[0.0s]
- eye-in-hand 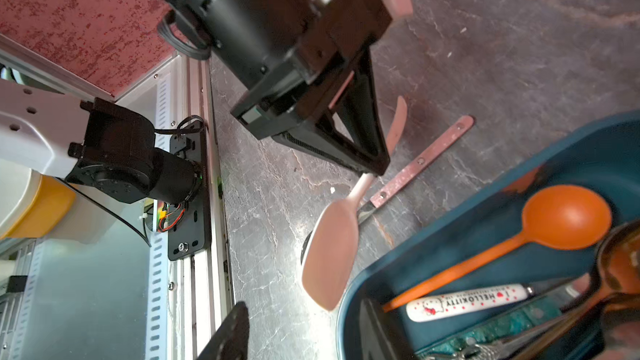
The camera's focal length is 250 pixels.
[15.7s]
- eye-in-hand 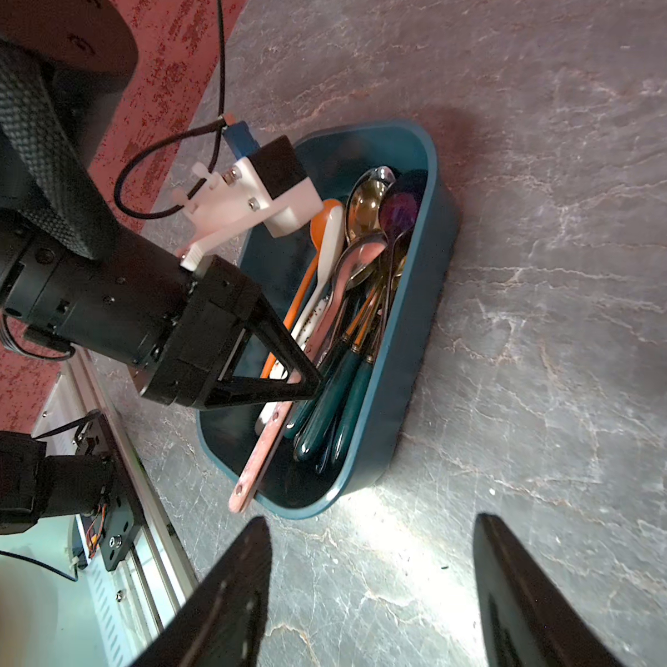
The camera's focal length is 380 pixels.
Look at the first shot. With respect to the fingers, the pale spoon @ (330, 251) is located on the right.
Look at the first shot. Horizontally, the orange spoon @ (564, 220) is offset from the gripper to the right.
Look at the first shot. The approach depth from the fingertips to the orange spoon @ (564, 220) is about 7.9 cm.
